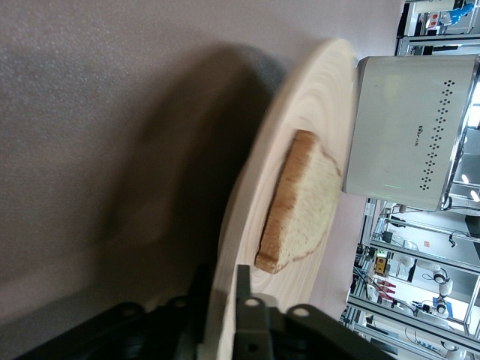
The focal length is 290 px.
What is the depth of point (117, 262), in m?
0.138
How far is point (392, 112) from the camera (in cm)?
44.9
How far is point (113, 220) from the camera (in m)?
0.132
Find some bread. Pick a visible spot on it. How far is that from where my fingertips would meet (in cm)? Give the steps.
Where the fingertips would meet: at (224, 293), depth: about 16.4 cm
Bread: at (309, 185), depth: about 23.1 cm
Ahead = object depth - fingertip depth = 23.1 - 16.4 = 6.7 cm
Right of the fingertips: about 6.3 cm
Down from the fingertips: about -6.0 cm
Total distance = sqrt(ahead^2 + right^2 + down^2) = sqrt(6.7^2 + 6.3^2 + (-6.0)^2) = 11.0 cm
